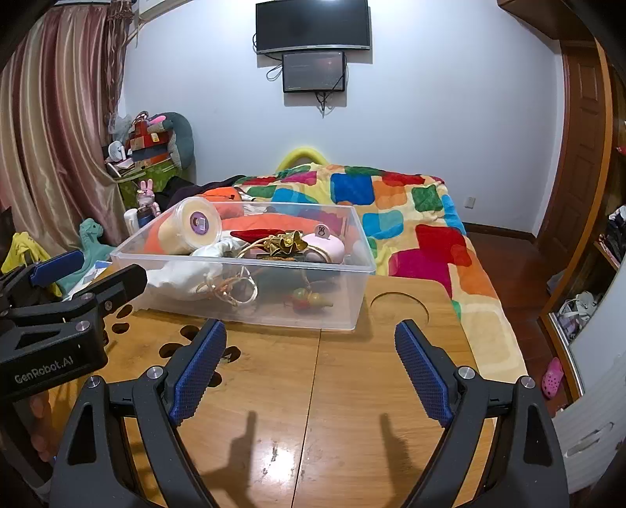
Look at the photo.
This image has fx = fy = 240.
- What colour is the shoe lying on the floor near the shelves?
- The shoe on the floor is pink.
- Give me the range from the camera to the wooden lap table at pixel (x=352, y=391). Report lengths in mm.
- Approx. 167 millimeters.
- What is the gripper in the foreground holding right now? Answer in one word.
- Nothing
- Would the point at pixel (x=184, y=276) be more than 100 millimeters from the camera in this shot? (yes/no)
- Yes.
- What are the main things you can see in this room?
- There is a wooden table with a clear plastic bin of odds and ends, a bed with a patchwork cover, a wall-mounted screen, curtains, a door and some shelves.
- How far does the camera sit from the patchwork blanket at pixel (x=411, y=211)? Report lengths in mm.
- Approx. 645 millimeters.
